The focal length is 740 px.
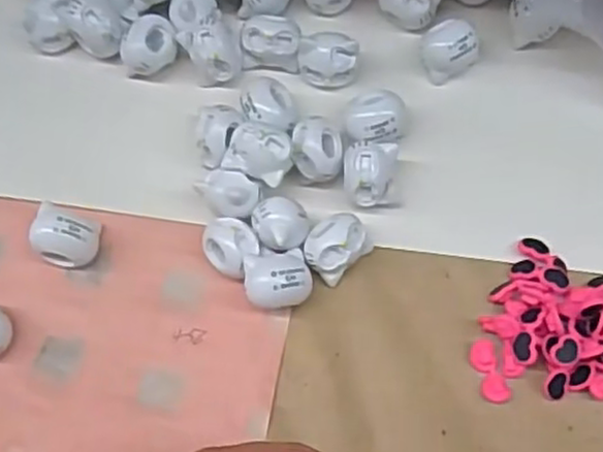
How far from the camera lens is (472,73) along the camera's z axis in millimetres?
324

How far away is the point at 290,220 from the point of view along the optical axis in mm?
286

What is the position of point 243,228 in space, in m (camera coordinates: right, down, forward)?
(-0.023, 0.001, 0.290)

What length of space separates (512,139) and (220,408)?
0.164 m

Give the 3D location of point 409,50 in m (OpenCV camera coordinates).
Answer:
(0.048, -0.078, 0.332)

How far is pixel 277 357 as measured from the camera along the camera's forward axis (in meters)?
0.284

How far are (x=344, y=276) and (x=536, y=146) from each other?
0.330ft

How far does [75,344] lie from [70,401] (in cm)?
2.3

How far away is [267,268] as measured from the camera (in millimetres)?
277

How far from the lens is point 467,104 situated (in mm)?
321

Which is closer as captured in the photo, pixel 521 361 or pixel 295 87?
pixel 521 361

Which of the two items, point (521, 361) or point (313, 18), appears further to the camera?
point (313, 18)

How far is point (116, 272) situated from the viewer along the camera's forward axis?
30.4 cm

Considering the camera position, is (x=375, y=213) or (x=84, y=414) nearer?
(x=84, y=414)

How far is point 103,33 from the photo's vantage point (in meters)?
0.318

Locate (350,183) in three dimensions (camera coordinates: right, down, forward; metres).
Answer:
(0.019, -0.017, 0.294)

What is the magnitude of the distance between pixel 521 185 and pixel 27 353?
0.210 m

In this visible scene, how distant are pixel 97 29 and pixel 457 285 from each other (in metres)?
0.183

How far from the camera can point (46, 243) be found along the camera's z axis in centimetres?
28.9

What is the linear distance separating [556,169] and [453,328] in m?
0.084

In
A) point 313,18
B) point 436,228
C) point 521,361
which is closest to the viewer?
point 521,361

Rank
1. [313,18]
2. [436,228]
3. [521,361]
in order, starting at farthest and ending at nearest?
1. [313,18]
2. [436,228]
3. [521,361]

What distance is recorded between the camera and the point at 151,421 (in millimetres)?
274
